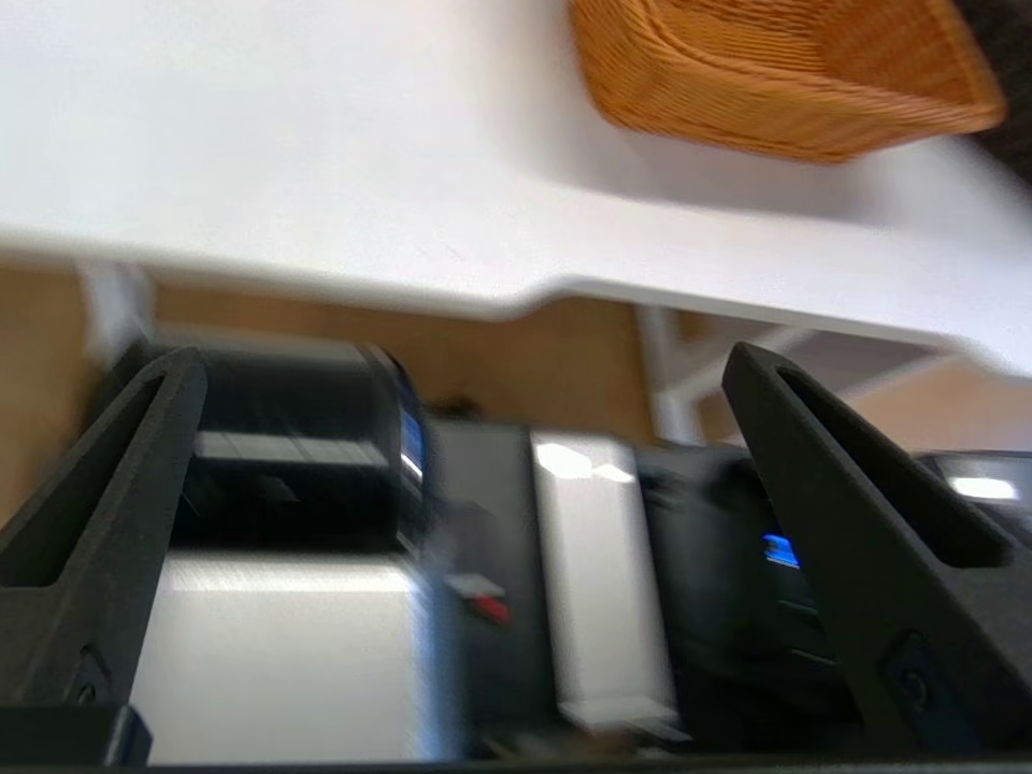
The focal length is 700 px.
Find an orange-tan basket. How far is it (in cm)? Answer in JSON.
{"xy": [803, 79], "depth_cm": 39.5}
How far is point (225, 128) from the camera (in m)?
0.367
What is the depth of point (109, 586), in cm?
8.1
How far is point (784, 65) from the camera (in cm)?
55.7
